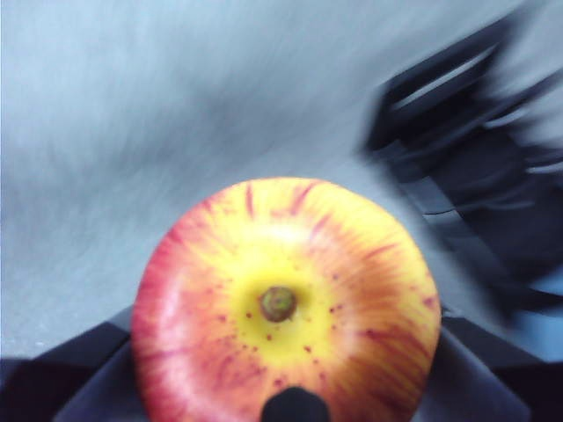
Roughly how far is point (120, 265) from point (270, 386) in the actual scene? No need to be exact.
221 mm.

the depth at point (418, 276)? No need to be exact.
99 mm.

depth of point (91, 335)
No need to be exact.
93 mm.

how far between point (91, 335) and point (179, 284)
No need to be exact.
23 mm.

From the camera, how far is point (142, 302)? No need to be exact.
100 mm.

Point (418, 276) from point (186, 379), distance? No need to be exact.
60 mm.

